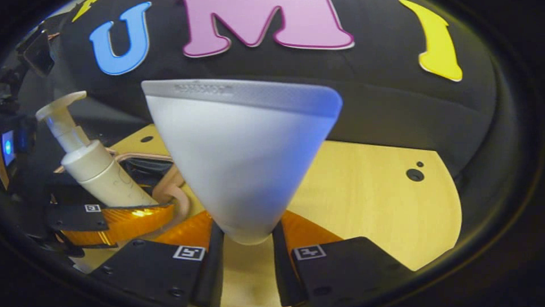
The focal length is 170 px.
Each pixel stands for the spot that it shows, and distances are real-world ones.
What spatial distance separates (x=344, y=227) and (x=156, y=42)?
625 millimetres

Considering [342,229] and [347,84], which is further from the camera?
[347,84]

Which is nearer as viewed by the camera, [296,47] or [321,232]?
[321,232]

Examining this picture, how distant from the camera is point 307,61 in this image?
29.4 centimetres

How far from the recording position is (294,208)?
0.927 ft

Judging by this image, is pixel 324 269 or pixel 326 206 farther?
pixel 326 206

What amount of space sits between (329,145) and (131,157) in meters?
0.515

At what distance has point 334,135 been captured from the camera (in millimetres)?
441

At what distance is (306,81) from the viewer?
1.100 ft

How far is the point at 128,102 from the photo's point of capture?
0.458 meters

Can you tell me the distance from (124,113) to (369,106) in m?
0.847

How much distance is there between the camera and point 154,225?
16.6 centimetres

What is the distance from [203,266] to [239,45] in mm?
391

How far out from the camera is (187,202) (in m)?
0.249

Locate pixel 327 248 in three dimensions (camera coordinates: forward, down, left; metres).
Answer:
(0.075, 0.058, -0.033)

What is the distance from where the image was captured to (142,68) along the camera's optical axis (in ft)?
1.087

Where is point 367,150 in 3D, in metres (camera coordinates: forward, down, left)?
(0.411, -0.007, -0.260)
